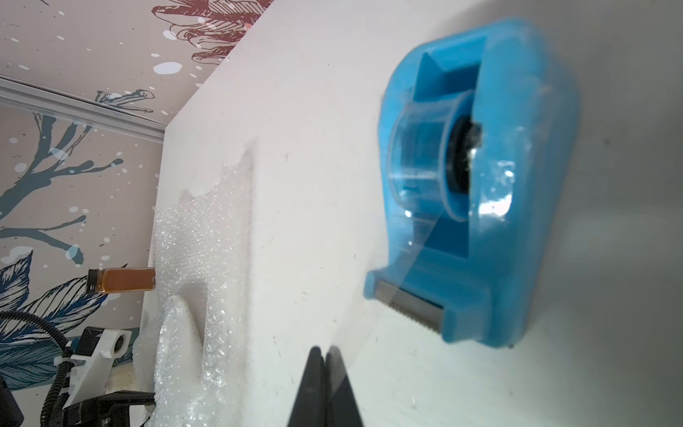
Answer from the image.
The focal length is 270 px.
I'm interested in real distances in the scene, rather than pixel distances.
how far is it the spot at pixel column 478, row 34 to the spot at pixel column 606, row 388
Answer:
About 0.109 metres
Find the distance between the spot at pixel column 36, row 111 and the camera.
Answer:
About 0.533 metres
Depth to the spot at pixel column 122, row 332, please.
Answer:
About 0.347 metres
How far into the scene is the spot at pixel column 442, row 425, counting from the camera?
Answer:
About 0.123 metres
